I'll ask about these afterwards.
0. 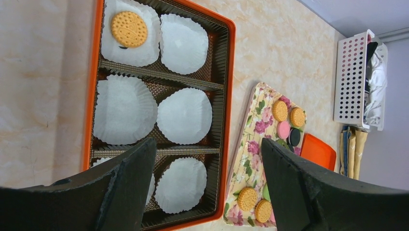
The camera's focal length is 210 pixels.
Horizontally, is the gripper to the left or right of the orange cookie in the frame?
Right.

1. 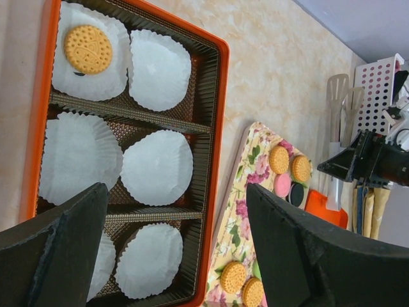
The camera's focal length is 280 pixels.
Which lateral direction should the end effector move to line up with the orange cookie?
Left.

